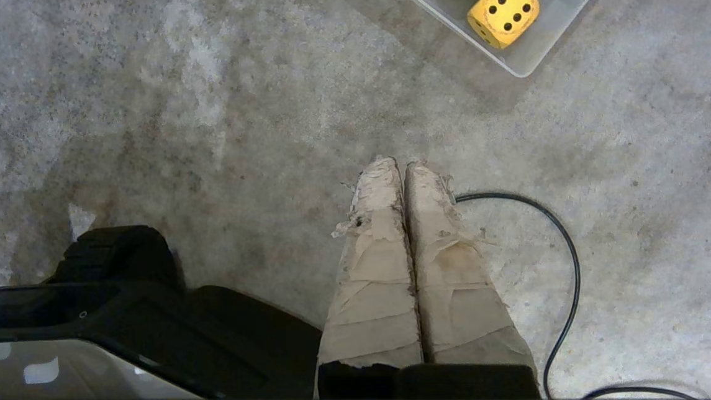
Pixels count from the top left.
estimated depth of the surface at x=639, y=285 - 47.6 cm
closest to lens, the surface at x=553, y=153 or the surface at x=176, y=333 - the surface at x=176, y=333
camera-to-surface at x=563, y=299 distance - 48.8 cm
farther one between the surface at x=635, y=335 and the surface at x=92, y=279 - the surface at x=635, y=335
